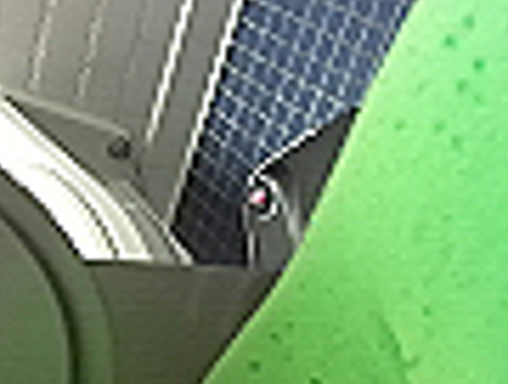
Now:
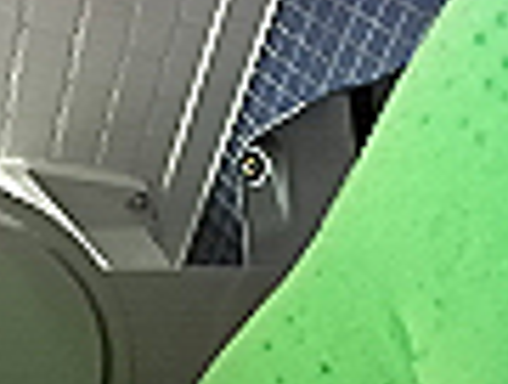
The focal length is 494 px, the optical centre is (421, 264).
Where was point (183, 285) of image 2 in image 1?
[186, 288]
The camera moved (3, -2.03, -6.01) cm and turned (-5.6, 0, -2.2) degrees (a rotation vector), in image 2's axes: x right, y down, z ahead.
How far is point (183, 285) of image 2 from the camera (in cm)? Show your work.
Same point in image 1: (186, 288)
Lens distortion: small
With the camera's turn undone = (186, 288) rotated by (5.6, 0, 2.2) degrees = (186, 231)
Parallax in y = 231 − 285 = -54 px
Pixels from centre = 231 − 264 = -33 px
Depth = (focal length × move down − pixels from centre × move ahead) ÷ parallax = (494 × (-2.03) − (-33) × (-6.01)) ÷ (-54) = (-1002.82 − 198.33) ÷ (-54) = -1201.15 ÷ (-54) = 22.2 cm
